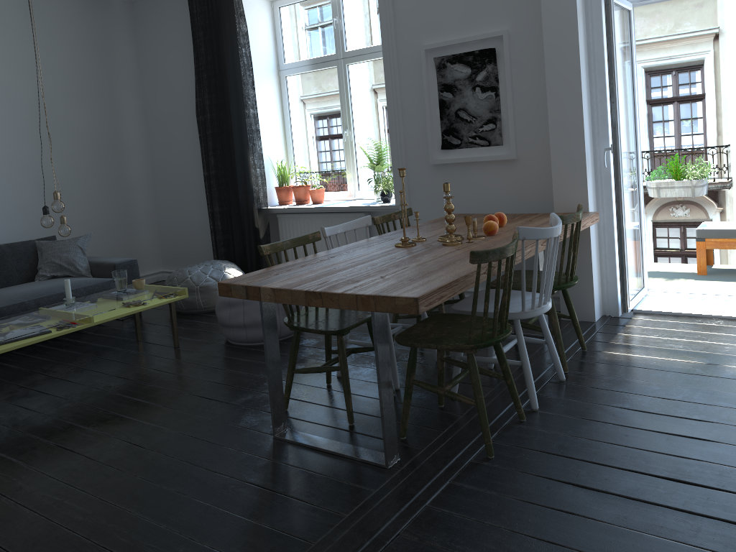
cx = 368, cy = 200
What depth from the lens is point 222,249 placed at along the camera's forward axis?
609 centimetres

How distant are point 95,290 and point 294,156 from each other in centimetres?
223

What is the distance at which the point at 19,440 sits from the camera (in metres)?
3.02

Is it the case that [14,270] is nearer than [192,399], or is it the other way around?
[192,399]

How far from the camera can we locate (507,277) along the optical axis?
2.53 m

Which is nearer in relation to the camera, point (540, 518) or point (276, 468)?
point (540, 518)

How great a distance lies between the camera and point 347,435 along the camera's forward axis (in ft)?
9.09

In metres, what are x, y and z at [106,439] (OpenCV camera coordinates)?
(-1.21, 1.11, 2.93)

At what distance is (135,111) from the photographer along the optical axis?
6696 millimetres

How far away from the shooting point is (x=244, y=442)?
279 cm

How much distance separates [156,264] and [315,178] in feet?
6.98

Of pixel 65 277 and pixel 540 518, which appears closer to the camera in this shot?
pixel 540 518

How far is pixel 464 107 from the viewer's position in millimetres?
4620

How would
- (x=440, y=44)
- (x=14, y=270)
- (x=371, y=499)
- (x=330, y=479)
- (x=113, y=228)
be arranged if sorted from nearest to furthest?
(x=371, y=499) < (x=330, y=479) < (x=440, y=44) < (x=14, y=270) < (x=113, y=228)

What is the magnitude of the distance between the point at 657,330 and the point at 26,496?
3.37m

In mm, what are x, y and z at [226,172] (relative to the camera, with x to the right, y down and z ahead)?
(-1329, -261, 5957)

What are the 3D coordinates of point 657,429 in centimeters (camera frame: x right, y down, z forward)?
(118, 93, 257)

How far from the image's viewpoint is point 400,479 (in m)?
2.36

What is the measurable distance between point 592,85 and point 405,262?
80.0 inches

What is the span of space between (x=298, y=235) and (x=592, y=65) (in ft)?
9.57

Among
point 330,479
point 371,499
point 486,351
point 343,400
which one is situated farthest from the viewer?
point 486,351

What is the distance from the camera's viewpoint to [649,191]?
5.46 m

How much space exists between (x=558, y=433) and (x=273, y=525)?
47.8 inches
